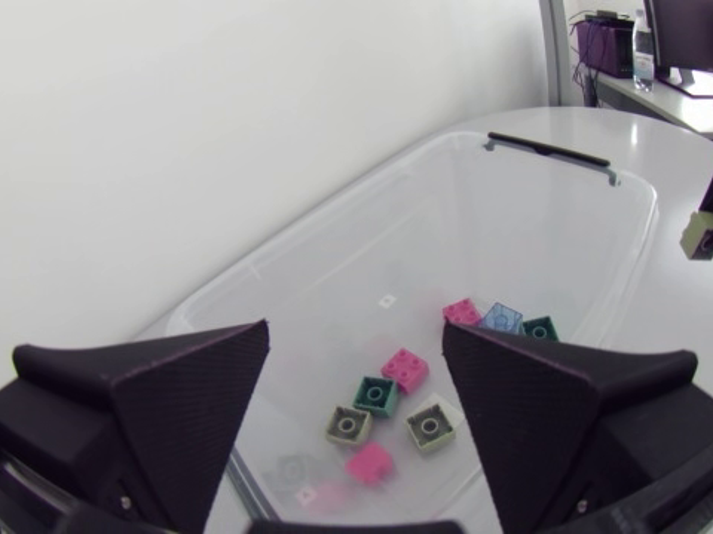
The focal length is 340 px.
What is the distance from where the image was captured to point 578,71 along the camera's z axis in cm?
100.1

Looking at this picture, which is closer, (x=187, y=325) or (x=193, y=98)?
(x=187, y=325)

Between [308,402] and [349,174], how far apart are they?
18.55 inches

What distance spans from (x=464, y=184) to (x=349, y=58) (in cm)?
40.4

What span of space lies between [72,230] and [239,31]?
38.1cm

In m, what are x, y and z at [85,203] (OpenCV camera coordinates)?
(-0.373, -0.078, 0.346)

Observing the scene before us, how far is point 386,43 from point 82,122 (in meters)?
0.565

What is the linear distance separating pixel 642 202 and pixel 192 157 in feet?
1.707

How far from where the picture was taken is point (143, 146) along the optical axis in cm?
37.6

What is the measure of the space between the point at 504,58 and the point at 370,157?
661 mm

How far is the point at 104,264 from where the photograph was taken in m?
0.395

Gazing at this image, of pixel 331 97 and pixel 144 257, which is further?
pixel 331 97

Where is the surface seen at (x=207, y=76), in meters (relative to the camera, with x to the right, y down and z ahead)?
(-0.216, -0.271, 0.393)

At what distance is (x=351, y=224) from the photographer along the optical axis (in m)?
0.240

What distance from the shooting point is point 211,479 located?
0.230 ft

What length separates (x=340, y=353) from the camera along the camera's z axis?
275 mm

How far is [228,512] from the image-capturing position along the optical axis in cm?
23.6

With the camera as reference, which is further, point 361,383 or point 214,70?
point 214,70

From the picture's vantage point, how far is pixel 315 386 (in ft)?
0.881

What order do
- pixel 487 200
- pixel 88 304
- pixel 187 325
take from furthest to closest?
pixel 88 304
pixel 487 200
pixel 187 325

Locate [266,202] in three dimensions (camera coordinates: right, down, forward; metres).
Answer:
(-0.151, -0.107, 0.542)

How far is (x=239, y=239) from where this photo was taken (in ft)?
1.753

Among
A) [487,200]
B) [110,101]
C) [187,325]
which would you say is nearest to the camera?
[187,325]
